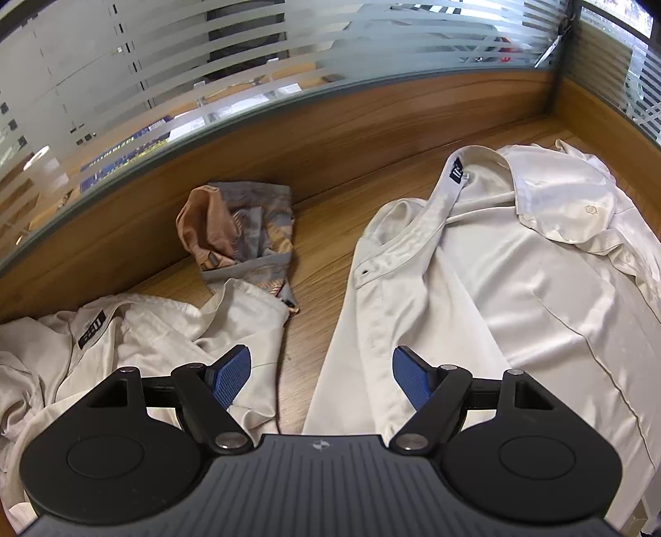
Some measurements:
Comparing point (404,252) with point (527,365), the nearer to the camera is point (527,365).
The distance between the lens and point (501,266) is 30 cm.
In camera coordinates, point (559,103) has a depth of 49 cm.
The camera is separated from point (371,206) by 39 cm.
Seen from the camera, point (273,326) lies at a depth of 29 cm.
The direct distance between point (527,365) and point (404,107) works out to 35 cm.
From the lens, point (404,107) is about 36 cm away.
